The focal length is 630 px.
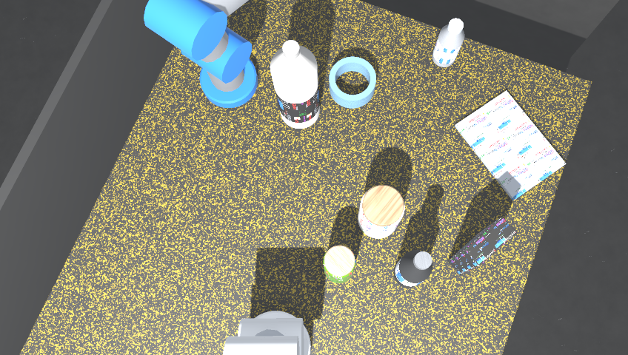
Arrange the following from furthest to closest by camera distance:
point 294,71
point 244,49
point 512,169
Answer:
1. point 512,169
2. point 244,49
3. point 294,71

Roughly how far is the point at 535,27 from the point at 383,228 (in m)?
0.871

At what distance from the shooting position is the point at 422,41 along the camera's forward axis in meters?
1.434

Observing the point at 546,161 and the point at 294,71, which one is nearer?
the point at 294,71

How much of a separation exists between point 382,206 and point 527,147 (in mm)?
385

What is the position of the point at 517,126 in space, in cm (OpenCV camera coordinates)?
(43.8, -10.9, 136.5)

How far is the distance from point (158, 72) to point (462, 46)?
2.370 feet

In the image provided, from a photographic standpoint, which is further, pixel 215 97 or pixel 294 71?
pixel 215 97

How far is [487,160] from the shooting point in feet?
4.426

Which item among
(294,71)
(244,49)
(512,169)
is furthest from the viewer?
(512,169)

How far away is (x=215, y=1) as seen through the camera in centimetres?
106.8

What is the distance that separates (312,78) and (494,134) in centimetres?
44.6

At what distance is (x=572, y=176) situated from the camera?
7.048 ft

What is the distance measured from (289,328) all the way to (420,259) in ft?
0.889

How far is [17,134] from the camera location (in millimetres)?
2246

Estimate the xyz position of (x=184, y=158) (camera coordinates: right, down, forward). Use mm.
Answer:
(-282, -41, 1383)

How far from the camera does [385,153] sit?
54.02 inches

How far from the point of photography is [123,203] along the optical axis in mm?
1362

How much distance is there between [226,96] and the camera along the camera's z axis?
1.378m

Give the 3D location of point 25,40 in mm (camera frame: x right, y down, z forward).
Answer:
(-1063, -506, 2335)

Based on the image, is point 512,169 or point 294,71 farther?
point 512,169

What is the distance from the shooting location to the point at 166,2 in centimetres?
104.3

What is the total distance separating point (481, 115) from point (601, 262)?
0.999 metres
